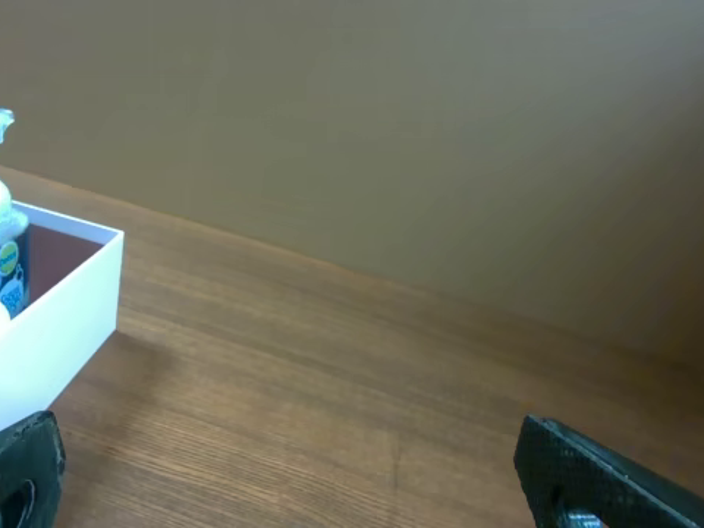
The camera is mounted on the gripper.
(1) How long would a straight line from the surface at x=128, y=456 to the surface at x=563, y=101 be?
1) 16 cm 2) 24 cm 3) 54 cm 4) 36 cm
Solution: 3
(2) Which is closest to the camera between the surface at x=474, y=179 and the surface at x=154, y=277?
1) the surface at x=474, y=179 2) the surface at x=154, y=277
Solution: 2
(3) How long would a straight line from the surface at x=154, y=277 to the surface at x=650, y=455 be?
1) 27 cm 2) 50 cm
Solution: 2
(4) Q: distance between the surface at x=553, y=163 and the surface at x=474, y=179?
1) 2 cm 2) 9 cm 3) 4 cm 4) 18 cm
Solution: 2
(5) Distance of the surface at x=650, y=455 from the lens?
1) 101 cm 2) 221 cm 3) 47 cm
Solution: 3
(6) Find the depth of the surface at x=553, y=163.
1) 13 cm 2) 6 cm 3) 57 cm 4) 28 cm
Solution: 3
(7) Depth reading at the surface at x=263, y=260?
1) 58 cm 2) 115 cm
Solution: 1
